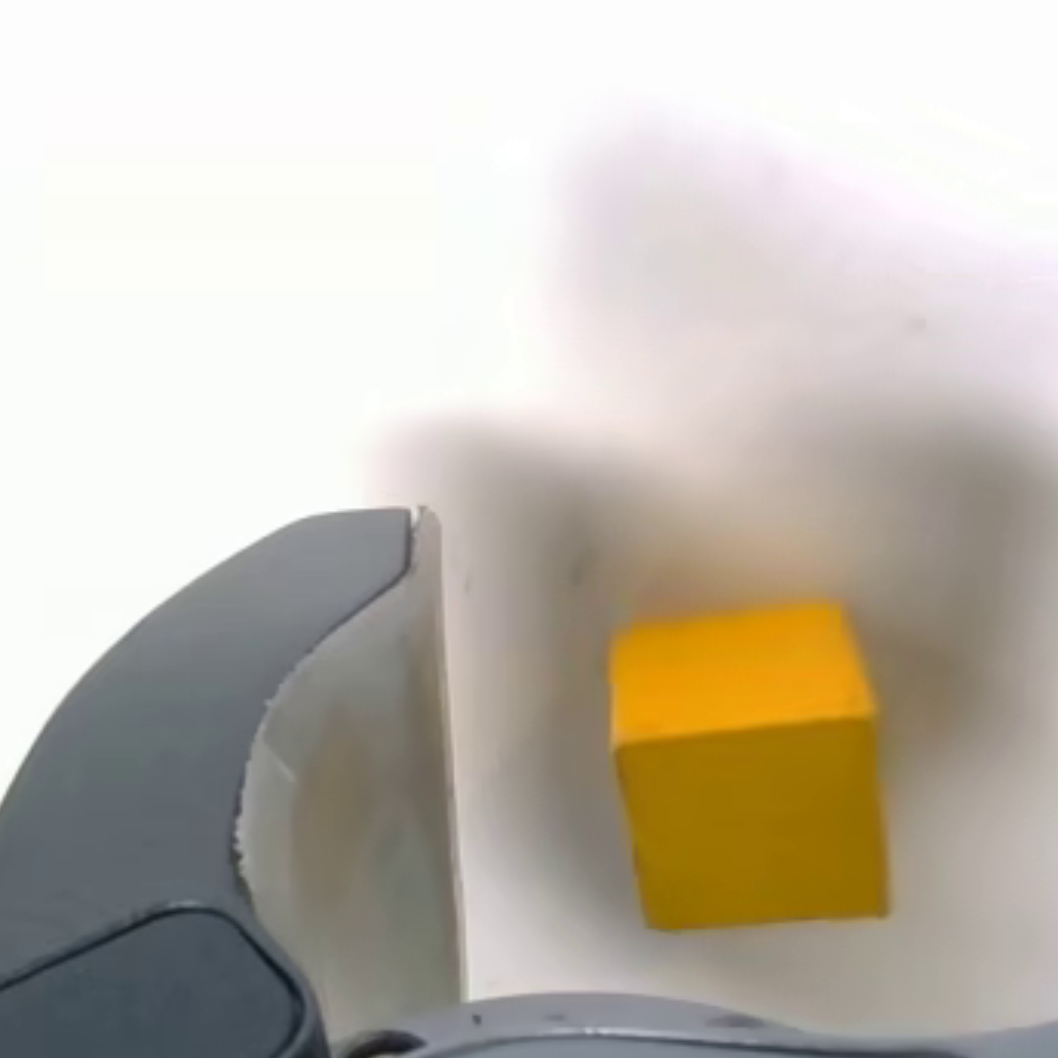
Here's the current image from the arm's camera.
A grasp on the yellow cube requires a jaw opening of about 37 mm.
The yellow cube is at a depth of 181 mm.
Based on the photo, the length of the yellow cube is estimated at 54 mm.
